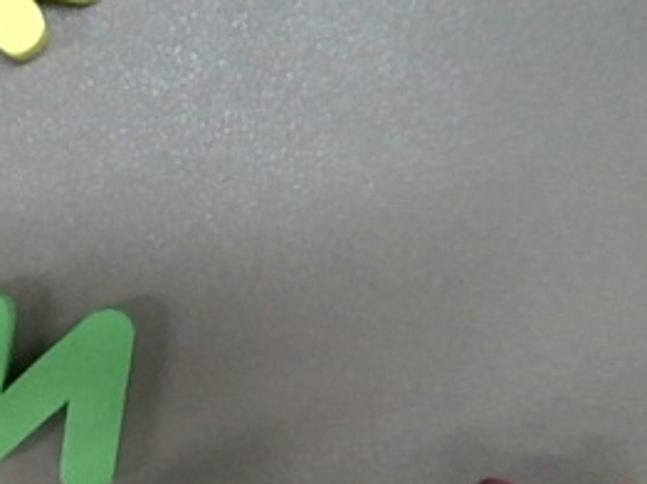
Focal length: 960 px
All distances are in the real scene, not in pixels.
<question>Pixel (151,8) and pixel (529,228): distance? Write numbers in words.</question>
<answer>seventy-three millimetres</answer>
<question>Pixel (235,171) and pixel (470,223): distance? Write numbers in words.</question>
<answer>forty-one millimetres</answer>
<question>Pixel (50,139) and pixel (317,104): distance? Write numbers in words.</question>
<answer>forty-four millimetres</answer>
